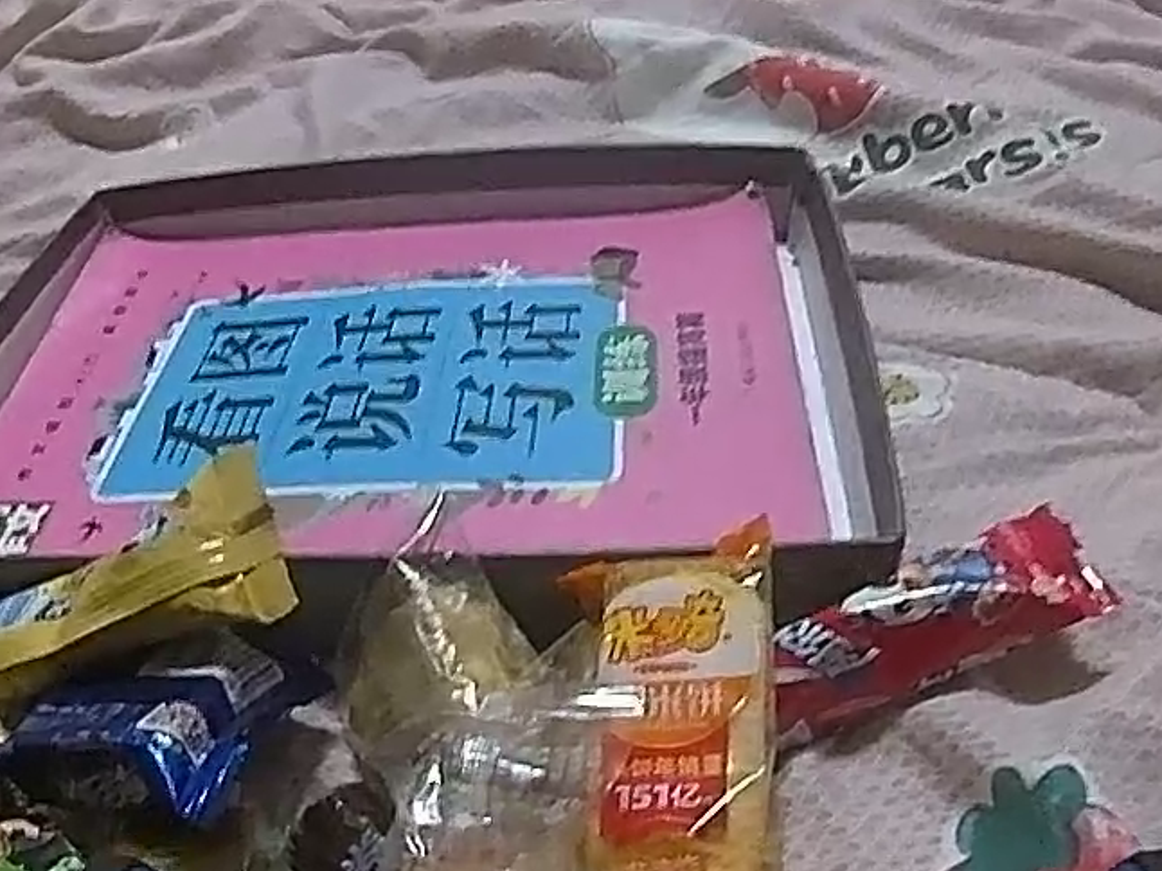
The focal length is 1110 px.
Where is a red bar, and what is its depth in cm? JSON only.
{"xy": [945, 618], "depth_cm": 23.6}
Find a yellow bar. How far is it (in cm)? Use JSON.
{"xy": [153, 600], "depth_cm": 22.4}
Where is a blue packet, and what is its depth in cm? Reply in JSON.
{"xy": [153, 735], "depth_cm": 20.4}
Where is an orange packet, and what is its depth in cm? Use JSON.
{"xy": [684, 780], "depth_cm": 20.7}
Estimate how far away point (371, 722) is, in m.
0.239
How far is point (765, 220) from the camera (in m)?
0.406
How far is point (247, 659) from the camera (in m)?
0.238
